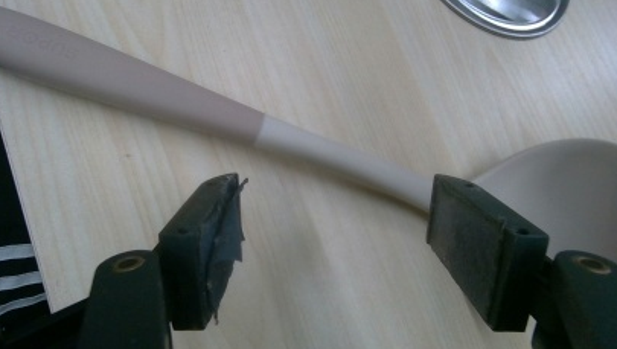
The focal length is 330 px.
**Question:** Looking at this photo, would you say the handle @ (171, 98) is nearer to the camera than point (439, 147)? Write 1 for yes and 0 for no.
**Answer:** 1

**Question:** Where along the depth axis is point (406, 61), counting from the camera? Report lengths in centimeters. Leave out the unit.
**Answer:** 18.8

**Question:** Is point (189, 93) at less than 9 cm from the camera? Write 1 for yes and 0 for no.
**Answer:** 0

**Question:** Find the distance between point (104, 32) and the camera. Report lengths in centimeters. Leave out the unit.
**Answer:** 14.1

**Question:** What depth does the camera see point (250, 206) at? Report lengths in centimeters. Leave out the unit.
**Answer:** 14.6

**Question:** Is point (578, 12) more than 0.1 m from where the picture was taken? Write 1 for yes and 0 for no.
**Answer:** 1

